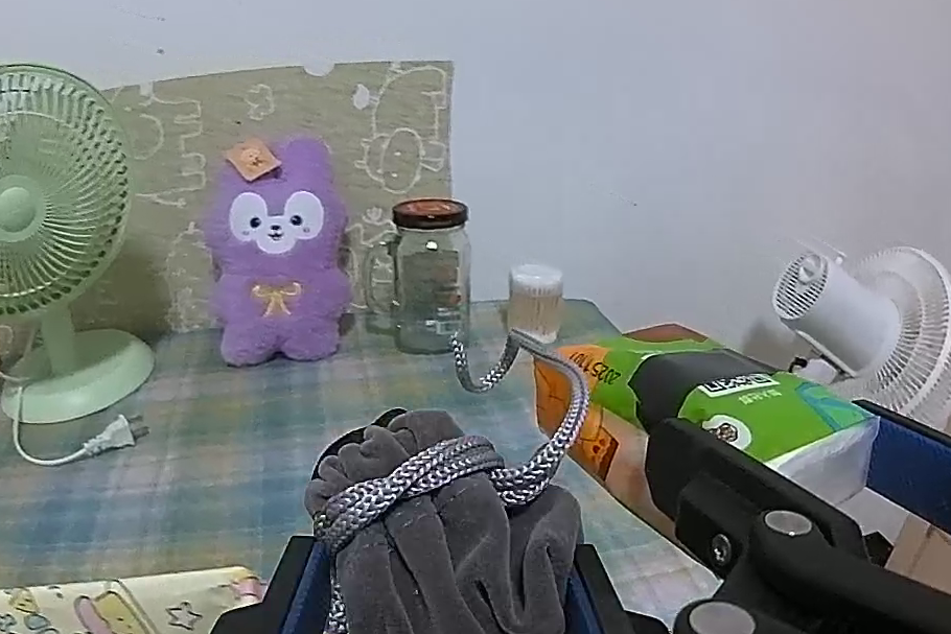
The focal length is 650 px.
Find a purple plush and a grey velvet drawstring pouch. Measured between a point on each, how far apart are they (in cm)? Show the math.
Purple plush: pixel (279, 266), depth ≈ 58.5 cm
Grey velvet drawstring pouch: pixel (458, 580), depth ≈ 10.5 cm
Gap across the image ≈ 21.1 cm
Depth gap = 58.5 - 10.5 = 48.0 cm
Distance = √(gap across the image² + depth gap²) = √(21.1² + 48.0²) = 52.4 cm
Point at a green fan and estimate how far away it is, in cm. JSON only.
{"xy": [24, 242], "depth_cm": 41.7}
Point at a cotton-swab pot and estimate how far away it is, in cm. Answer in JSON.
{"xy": [535, 296], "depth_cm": 62.9}
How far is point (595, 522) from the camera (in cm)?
41.6
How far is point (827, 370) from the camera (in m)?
0.71
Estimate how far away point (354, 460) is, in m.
0.12
